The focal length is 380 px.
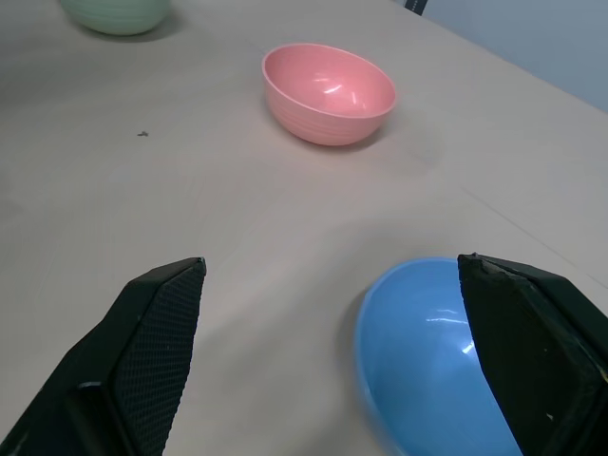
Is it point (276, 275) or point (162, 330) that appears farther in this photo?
point (276, 275)

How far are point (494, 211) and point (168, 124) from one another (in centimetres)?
32.4

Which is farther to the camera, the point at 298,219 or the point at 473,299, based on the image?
the point at 298,219

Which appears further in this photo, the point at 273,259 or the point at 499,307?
the point at 273,259

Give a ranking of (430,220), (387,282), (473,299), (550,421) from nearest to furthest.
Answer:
(550,421)
(473,299)
(387,282)
(430,220)

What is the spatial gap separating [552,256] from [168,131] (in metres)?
0.37

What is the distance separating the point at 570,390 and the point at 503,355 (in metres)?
0.02

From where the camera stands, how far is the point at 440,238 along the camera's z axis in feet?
1.07

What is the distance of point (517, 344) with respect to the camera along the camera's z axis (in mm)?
73

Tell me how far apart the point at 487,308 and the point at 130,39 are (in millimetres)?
476

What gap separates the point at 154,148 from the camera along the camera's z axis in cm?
32.5

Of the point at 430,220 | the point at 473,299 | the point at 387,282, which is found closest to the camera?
the point at 473,299

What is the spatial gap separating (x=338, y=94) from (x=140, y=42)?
236 mm

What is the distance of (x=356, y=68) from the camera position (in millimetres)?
397

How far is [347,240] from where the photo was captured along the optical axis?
0.991 feet

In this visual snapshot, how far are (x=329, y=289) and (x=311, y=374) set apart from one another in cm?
6.3

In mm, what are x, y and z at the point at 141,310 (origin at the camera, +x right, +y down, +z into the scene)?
(-29, 15, 69)

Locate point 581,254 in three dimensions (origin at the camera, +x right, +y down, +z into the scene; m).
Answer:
(0.270, 0.025, 0.354)

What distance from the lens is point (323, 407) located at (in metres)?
0.22

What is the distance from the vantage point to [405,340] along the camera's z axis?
241mm

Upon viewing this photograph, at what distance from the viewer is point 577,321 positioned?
0.06 metres

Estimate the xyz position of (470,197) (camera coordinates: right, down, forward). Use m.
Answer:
(0.172, -0.031, 0.373)

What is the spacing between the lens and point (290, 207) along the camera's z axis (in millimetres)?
312
